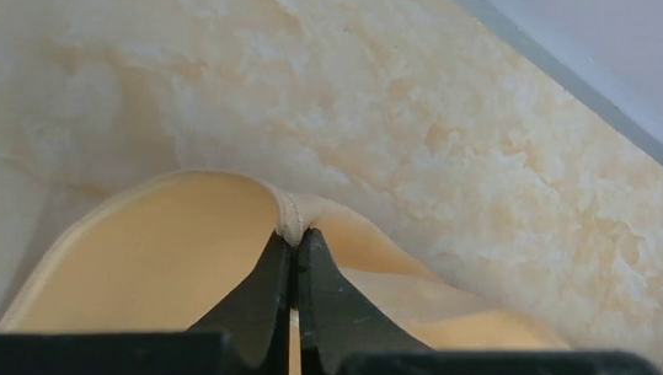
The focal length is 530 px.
Find the distance between the surface at [488, 9] and the camera.
A. 36.6 cm
B. 18.6 cm
Answer: A
How long would a straight line from the surface at [488, 9] to the surface at [143, 314] be?
A. 121.0 cm
B. 59.6 cm
C. 29.4 cm
D. 14.5 cm
Answer: C
Tell me the distance from the viewpoint to the surface at [158, 105].
A. 48.0 cm
B. 23.9 cm
Answer: B
Between the surface at [158, 105] and the surface at [182, 121], what's the distance?
Answer: 1.3 cm
Please give distance of the surface at [186, 284] from the surface at [67, 305].
A. 4.9 cm
B. 7.2 cm
Answer: A
For this image, is the camera closer to the surface at [646, 132] or not, when compared with the surface at [67, 305]?
A. No
B. Yes
Answer: A
